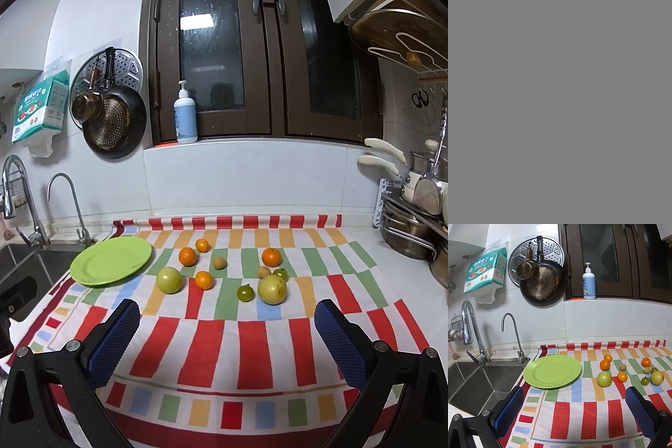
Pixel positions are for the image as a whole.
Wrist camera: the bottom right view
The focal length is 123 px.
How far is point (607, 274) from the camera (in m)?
0.530
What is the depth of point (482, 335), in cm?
61.6
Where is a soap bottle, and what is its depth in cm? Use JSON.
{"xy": [589, 282], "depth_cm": 49.4}
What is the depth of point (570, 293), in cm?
57.6
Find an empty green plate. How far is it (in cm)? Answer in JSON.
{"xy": [552, 372], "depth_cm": 45.2}
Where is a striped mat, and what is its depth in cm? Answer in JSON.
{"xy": [588, 414], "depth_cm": 28.0}
